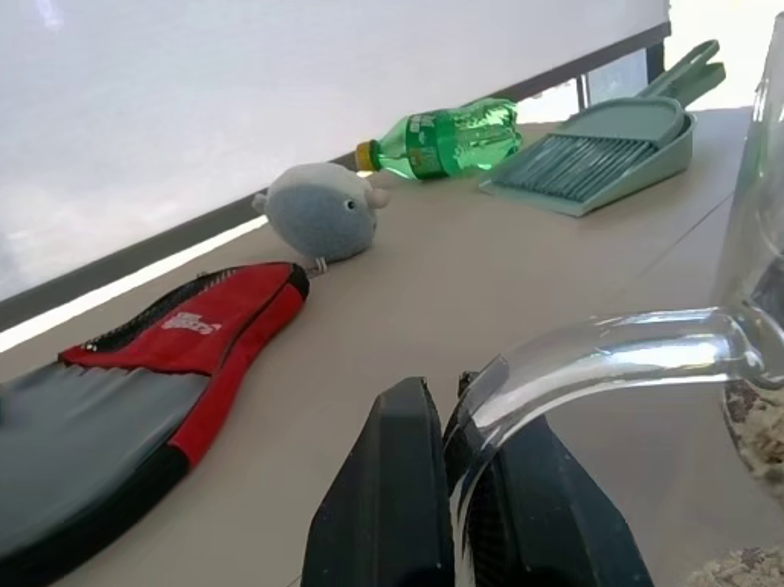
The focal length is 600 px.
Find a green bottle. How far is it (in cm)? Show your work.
Position in the image: (446, 136)
Edge pixels: (371, 161), (517, 128)
Apparent span = sqrt((517 - 371)**2 + (161 - 128)**2) = 150 px
Physical span ~ 14.2 cm
Depth = focal length * physical span / apparent span = 600 * 14.2 / 150 = 56.8 cm
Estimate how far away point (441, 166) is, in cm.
56.4
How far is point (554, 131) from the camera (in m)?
0.504
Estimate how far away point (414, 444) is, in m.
0.073
